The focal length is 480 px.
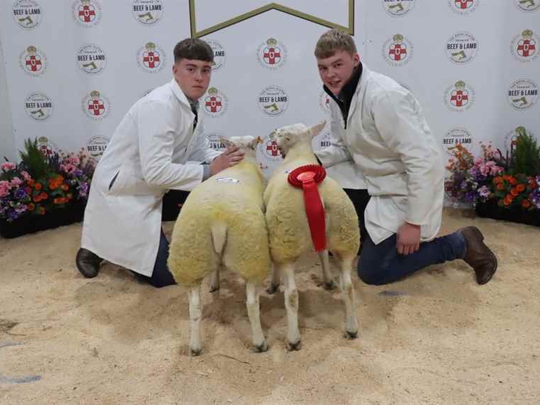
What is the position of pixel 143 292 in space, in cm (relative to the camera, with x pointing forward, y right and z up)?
(302, -80, -57)

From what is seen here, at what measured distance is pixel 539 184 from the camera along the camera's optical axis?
3851mm

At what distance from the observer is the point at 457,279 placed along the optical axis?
3019 millimetres

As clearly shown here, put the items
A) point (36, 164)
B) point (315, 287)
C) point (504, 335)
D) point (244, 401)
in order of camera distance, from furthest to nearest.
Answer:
point (36, 164)
point (315, 287)
point (504, 335)
point (244, 401)

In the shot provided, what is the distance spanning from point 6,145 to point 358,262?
134 inches

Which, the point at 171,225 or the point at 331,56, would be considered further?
the point at 171,225

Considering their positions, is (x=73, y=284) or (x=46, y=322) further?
(x=73, y=284)

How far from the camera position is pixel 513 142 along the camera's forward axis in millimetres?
4175

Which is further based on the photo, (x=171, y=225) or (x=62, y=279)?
(x=171, y=225)

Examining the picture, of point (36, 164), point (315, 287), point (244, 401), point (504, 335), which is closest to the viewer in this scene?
point (244, 401)

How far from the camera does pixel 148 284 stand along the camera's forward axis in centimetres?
313

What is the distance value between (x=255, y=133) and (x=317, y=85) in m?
0.71

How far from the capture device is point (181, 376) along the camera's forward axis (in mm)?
2126

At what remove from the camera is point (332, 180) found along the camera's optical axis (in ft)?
7.42

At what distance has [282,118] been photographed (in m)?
4.39

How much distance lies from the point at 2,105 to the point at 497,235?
4421 mm

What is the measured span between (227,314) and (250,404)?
2.59 ft

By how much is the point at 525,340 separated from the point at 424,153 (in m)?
1.05

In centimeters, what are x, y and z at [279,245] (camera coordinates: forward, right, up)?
(213, 4, -19)

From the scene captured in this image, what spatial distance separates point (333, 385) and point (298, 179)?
888mm

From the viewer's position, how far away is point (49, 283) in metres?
3.23

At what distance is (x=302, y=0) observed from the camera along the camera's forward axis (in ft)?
13.5

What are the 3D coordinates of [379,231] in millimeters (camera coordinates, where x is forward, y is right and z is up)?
(2836, 649, -174)
